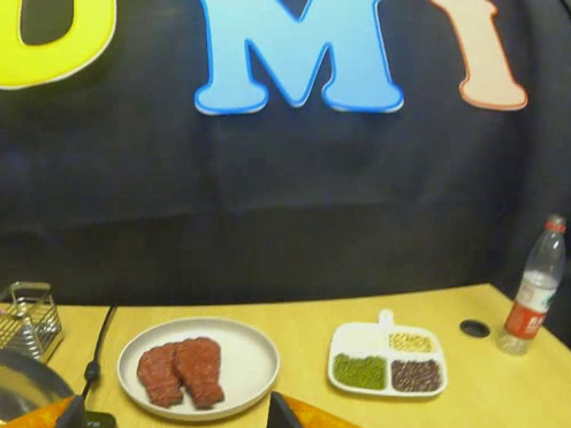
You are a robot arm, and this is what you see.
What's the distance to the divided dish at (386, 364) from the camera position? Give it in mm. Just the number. 441
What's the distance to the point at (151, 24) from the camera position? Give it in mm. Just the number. 505
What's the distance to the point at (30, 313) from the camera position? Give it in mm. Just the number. 366
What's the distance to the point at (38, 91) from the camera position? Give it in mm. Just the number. 487
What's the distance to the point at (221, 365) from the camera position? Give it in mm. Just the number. 434
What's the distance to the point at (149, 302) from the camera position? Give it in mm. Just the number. 611
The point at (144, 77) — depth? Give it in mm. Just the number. 523
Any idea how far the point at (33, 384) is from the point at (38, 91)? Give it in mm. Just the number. 528
